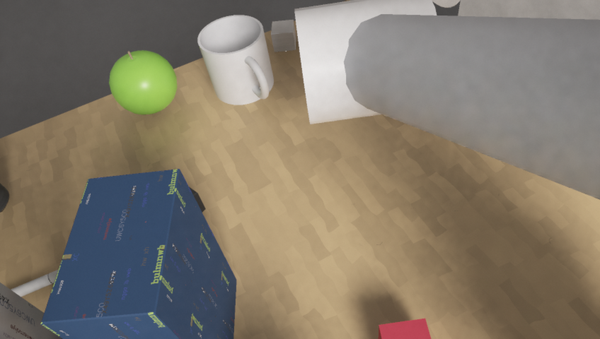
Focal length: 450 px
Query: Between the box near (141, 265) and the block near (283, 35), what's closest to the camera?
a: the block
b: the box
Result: b
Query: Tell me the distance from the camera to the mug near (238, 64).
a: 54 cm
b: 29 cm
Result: a
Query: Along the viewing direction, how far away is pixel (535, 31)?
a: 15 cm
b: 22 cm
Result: b
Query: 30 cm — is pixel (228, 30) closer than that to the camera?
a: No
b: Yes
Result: a
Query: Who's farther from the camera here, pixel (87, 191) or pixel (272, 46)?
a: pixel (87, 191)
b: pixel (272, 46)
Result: b
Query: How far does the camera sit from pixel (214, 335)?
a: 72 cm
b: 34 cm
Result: b
